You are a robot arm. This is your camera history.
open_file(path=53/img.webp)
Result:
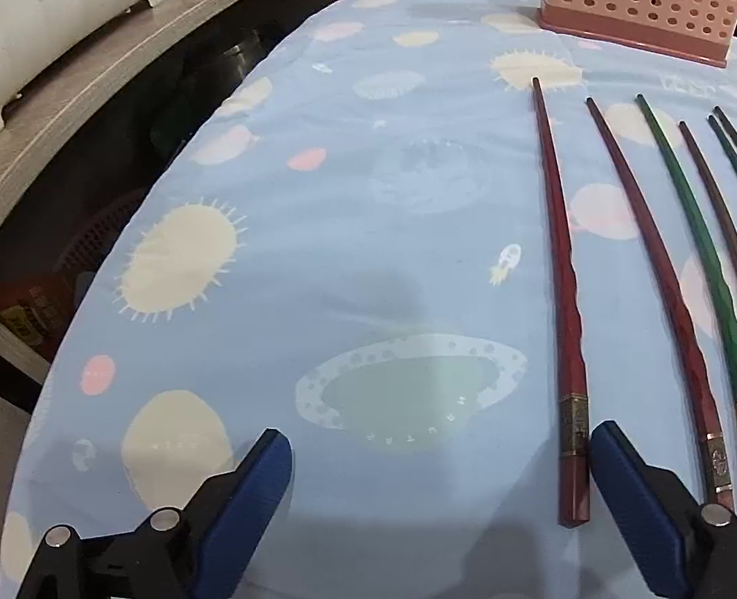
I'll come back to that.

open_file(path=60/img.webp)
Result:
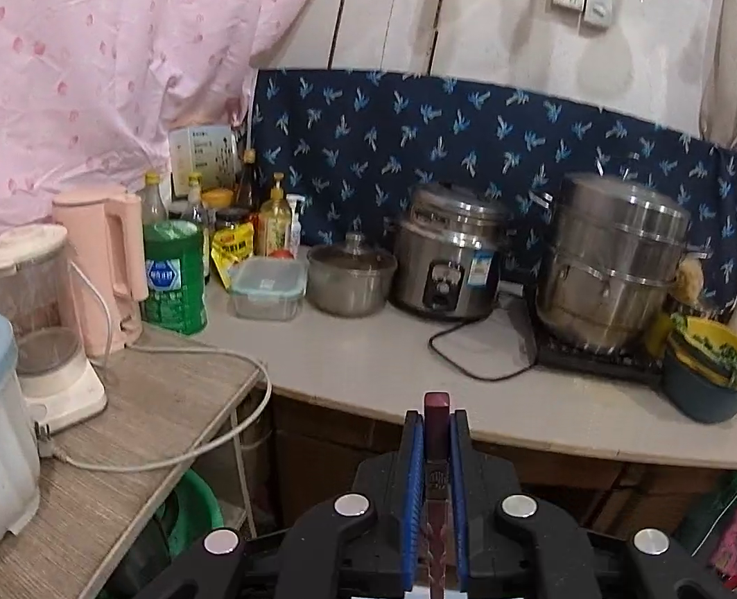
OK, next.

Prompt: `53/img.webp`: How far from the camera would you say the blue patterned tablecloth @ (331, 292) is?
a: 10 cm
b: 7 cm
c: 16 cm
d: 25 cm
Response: c

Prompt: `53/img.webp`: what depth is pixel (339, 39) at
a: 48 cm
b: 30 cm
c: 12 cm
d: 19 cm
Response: b

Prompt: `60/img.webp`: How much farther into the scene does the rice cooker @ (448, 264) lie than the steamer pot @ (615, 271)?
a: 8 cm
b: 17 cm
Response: b

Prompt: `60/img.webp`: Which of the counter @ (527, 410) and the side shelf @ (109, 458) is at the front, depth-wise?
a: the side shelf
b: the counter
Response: a

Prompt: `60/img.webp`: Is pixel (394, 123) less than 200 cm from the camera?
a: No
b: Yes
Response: b

